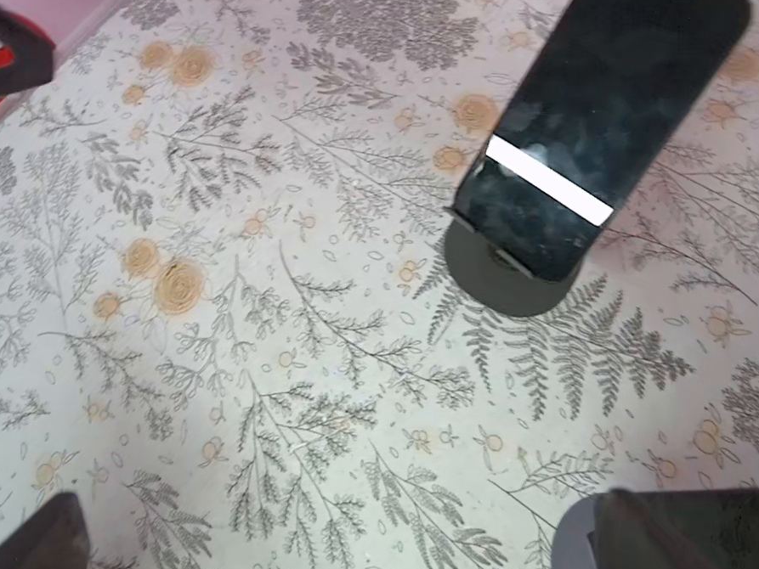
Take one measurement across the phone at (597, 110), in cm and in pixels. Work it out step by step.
True size ≈ 7.0 cm
Opposite edges: (532, 65), (658, 152)
Size in the image = √((658 - 532)² + (152 - 65)²) = 153 px
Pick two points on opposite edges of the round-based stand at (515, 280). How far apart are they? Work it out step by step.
True size ≈ 7.7 cm
Opposite edges: (443, 254), (564, 298)
Size in the image = √((564 - 443)² + (298 - 254)²) = 129 px
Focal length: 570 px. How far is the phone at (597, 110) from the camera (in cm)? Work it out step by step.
Distance from the camera = focal length · true size / size in the image = 570 · 7.0 / 153 = 26.1 cm
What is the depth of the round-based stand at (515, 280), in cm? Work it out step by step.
Distance from the camera = focal length · true size / size in the image = 570 · 7.7 / 129 = 34.0 cm
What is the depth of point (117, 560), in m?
0.347
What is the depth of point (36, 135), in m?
0.498
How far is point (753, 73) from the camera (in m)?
0.379
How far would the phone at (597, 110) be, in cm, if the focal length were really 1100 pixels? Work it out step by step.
Distance from the camera = focal length · true size / size in the image = 1100 · 7.0 / 153 = 50.3 cm
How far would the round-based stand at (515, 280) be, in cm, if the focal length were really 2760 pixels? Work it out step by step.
Distance from the camera = focal length · true size / size in the image = 2760 · 7.7 / 129 = 164.7 cm
